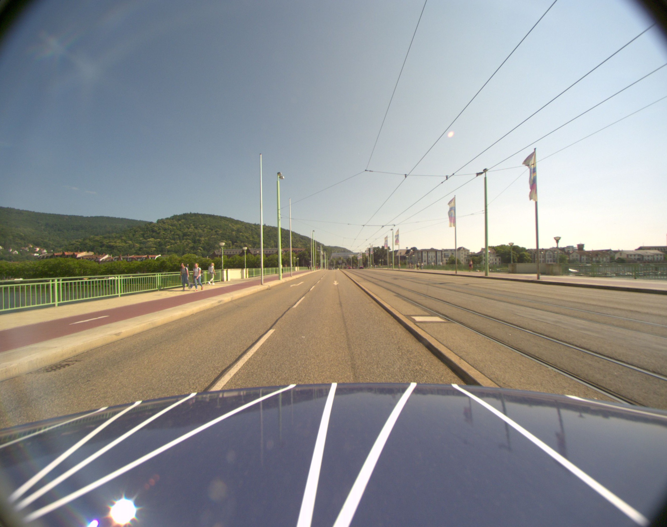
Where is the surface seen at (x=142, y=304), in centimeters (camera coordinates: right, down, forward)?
(-796, 160, 970)

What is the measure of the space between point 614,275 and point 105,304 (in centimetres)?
3051

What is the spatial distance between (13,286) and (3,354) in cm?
509

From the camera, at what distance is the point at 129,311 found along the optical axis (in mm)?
8375

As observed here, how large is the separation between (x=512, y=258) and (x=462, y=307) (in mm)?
24097

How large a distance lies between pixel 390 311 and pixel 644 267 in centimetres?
1979

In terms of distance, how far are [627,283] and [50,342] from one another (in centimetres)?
2545

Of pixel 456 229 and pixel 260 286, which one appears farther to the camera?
pixel 456 229

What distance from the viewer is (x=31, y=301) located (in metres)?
7.85

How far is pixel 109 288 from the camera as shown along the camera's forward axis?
34.5 ft

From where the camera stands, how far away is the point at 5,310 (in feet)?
23.4

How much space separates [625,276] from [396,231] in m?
41.3

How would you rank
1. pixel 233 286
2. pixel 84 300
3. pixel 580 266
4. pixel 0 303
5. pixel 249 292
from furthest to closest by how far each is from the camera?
pixel 580 266
pixel 233 286
pixel 249 292
pixel 84 300
pixel 0 303

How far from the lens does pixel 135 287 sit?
39.0ft

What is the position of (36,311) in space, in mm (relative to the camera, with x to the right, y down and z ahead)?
(-10295, 1551, 8085)

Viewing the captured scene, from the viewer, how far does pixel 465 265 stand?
36.1m

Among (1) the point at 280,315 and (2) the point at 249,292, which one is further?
(2) the point at 249,292

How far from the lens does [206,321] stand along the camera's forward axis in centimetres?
749

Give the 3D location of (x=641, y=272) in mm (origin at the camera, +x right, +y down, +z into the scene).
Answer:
(19996, 401, 15282)

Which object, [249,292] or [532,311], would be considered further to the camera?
[249,292]

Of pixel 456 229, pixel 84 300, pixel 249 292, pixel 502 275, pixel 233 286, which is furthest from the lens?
pixel 456 229

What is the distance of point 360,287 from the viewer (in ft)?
49.7

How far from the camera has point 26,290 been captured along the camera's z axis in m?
7.63
